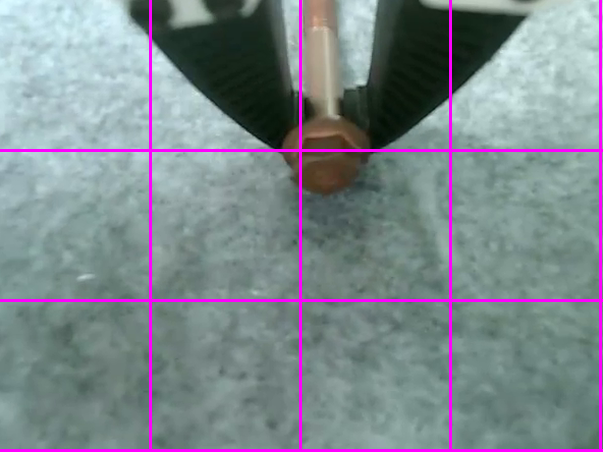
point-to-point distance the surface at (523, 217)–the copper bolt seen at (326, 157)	1.8 inches
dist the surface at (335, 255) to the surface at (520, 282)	1.6 inches
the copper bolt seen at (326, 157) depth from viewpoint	4.1 inches
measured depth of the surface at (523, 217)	4.0 inches
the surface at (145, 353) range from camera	4.1 inches
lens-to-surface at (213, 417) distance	3.8 inches
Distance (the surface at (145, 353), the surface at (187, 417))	0.7 inches
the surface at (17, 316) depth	4.6 inches
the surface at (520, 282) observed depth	3.8 inches
